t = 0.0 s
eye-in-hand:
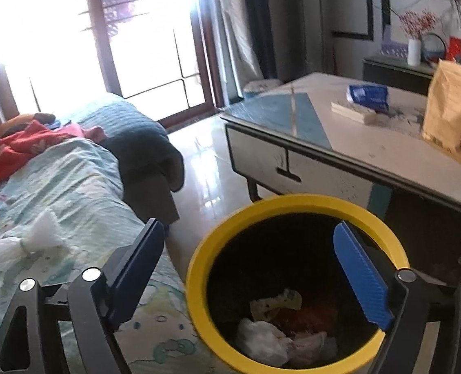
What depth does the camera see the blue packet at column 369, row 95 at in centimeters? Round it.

~75 cm

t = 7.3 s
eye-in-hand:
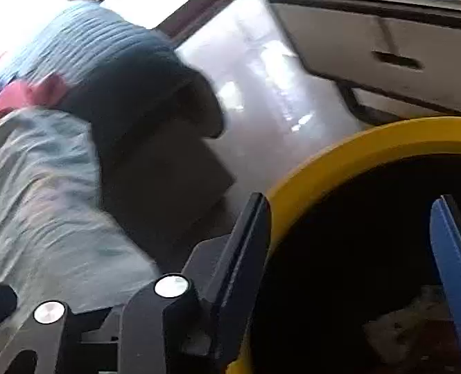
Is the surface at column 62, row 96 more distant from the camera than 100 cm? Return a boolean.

false

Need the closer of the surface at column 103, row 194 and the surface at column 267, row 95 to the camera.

the surface at column 103, row 194

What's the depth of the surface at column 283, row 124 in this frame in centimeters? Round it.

~120 cm

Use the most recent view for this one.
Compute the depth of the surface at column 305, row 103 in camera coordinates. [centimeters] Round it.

~120 cm

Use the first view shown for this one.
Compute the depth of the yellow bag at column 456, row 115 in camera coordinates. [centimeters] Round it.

~41 cm

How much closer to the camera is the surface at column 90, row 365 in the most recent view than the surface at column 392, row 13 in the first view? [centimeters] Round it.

125 cm

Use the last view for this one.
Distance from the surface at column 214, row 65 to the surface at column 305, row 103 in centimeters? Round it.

~56 cm

